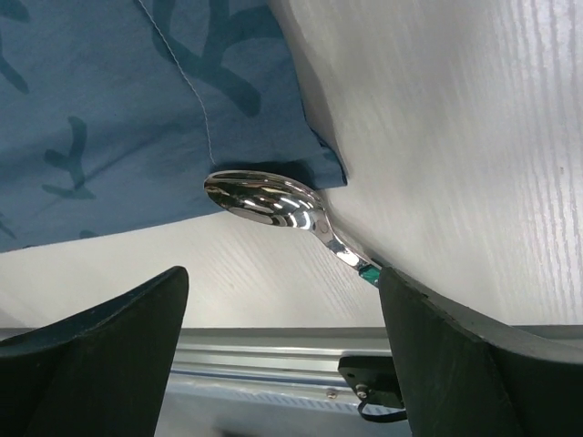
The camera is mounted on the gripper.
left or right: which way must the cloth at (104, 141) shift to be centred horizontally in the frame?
Right.
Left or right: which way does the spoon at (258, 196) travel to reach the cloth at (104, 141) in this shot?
Left.
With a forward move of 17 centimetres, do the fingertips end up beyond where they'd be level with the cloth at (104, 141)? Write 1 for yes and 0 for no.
1
